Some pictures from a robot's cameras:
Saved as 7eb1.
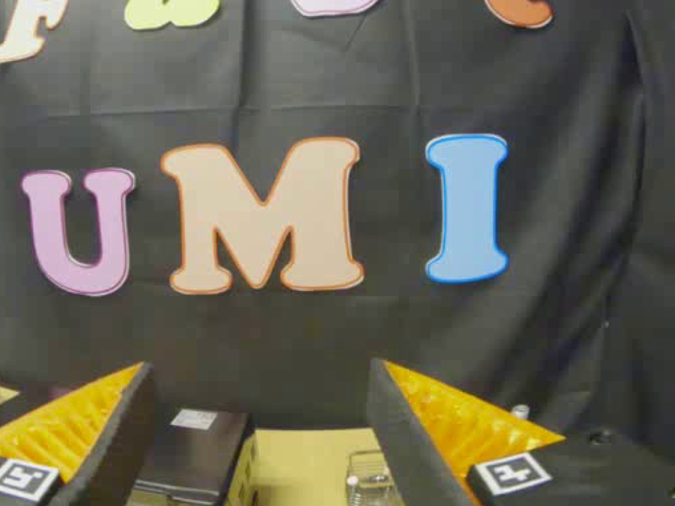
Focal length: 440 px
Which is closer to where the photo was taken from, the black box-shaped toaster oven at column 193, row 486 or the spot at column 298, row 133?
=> black box-shaped toaster oven at column 193, row 486
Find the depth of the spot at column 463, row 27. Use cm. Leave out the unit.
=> 72.8
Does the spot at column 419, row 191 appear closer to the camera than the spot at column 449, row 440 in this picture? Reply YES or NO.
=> NO
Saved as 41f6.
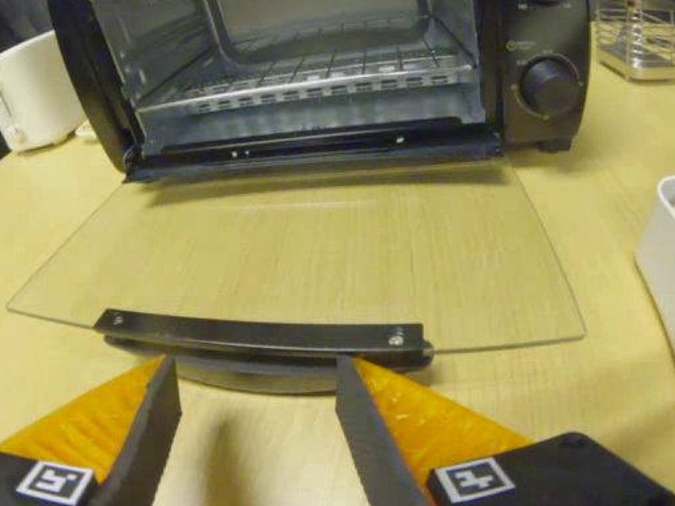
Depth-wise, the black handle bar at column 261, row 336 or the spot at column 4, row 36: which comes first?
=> black handle bar at column 261, row 336
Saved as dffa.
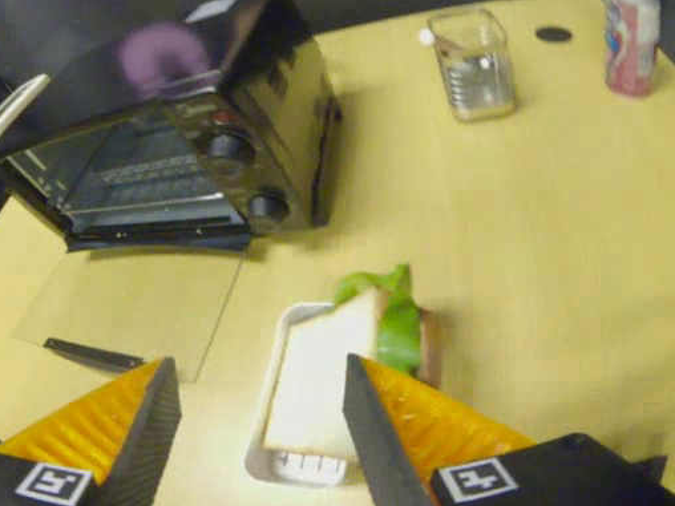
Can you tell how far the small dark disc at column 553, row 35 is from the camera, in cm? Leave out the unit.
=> 47.8
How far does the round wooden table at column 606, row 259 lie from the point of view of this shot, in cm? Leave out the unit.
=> 30.9
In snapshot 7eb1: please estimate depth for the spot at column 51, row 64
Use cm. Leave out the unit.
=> 74.8
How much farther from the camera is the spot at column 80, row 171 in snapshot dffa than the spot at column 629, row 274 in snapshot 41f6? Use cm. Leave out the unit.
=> 27.9
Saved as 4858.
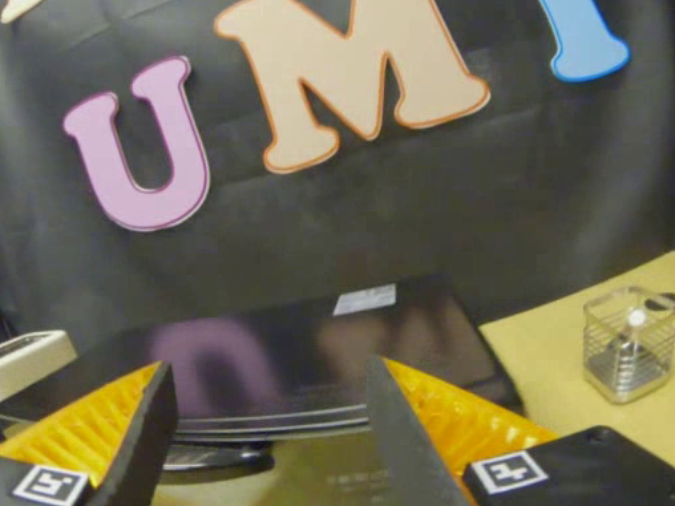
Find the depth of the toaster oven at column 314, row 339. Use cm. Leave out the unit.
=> 30.7
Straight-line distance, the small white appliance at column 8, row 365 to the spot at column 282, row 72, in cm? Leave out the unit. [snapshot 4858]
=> 63.6
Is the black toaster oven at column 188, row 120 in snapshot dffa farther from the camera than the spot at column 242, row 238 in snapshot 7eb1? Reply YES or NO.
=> NO
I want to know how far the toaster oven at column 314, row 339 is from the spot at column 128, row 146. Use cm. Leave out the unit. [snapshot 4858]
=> 59.0
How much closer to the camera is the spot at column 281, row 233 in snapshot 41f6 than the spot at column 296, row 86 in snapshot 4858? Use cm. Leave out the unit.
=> 34.2
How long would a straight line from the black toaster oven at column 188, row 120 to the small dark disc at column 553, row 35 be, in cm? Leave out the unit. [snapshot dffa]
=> 51.4
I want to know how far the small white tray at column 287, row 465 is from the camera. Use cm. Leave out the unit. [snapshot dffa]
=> 26.9
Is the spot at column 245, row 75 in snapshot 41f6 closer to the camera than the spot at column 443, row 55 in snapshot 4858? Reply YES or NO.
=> YES
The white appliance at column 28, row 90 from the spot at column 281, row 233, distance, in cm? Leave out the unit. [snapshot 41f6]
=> 44.8
